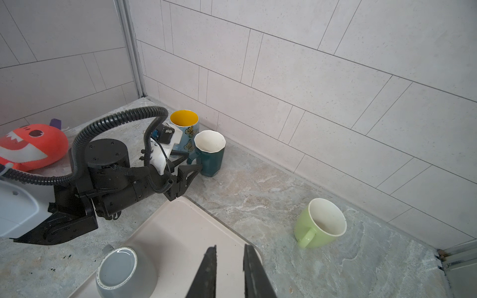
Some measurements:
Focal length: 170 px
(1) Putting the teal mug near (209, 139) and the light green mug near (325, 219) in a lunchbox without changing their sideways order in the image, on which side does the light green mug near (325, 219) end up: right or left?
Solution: right
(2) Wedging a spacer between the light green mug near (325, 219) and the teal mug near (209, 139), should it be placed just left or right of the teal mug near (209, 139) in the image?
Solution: right
